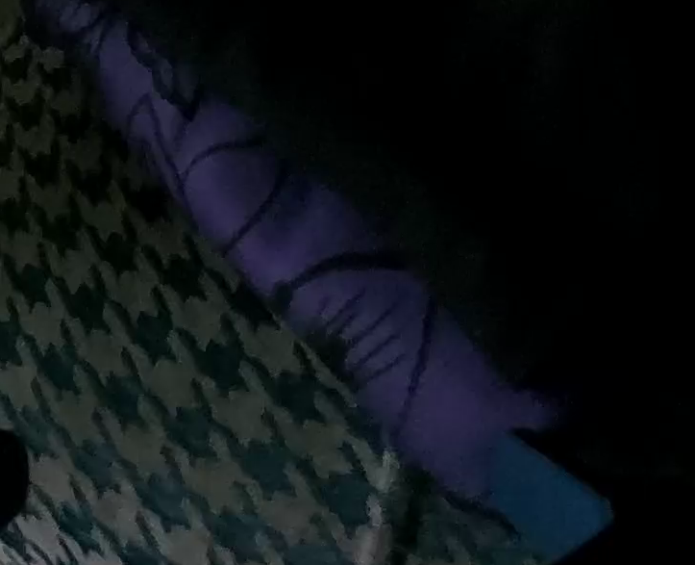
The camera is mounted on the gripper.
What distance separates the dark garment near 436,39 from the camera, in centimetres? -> 16.6 centimetres from the camera.
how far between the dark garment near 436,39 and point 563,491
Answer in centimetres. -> Close to 10.9 centimetres.
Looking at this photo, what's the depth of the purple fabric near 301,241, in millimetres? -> I'd estimate 173 millimetres.
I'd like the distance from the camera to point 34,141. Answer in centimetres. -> I'd estimate 25.2 centimetres.
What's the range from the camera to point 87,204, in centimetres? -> Close to 23.5 centimetres.
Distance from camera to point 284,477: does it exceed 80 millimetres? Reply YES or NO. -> YES
